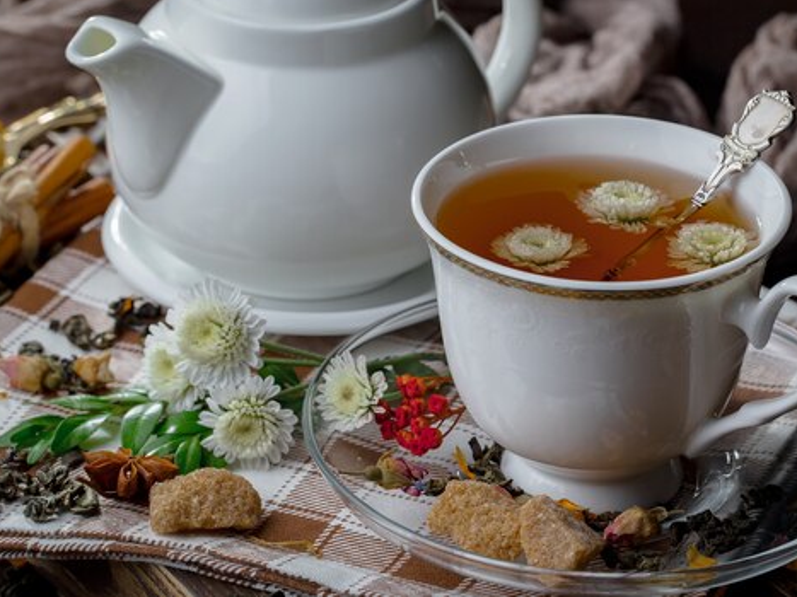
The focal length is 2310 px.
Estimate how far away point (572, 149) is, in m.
0.614
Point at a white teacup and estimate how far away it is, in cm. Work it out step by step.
Position in the image: (613, 336)
Edges: (415, 217), (784, 411)
Size in the image = √((784 − 415)² + (411 − 217)²) = 417 px
True size ≈ 10.2 cm
Depth = focal length × true size / size in the image = 2310 × 10.2 / 417 = 56.5 cm
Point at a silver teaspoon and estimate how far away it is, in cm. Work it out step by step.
Position in the image: (729, 161)
Edges: (611, 280), (789, 96)
Size in the image = √((789 − 611)² + (280 − 96)²) = 256 px
True size ≈ 6.5 cm
Depth = focal length × true size / size in the image = 2310 × 6.5 / 256 = 58.7 cm
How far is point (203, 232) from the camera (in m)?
0.670
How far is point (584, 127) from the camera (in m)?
0.613
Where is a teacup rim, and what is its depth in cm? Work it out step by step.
Position in the image: (599, 284)
Edges: (412, 202), (787, 229)
Size in the image = √((787 − 412)² + (229 − 202)²) = 376 px
True size ≈ 8.9 cm
Depth = focal length × true size / size in the image = 2310 × 8.9 / 376 = 54.7 cm
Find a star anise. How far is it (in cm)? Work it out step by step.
Position in the image: (127, 473)
Edges: (84, 469), (174, 475)
Size in the image = √((174 − 84)² + (475 − 469)²) = 90 px
True size ≈ 2.3 cm
Depth = focal length × true size / size in the image = 2310 × 2.3 / 90 = 59.0 cm
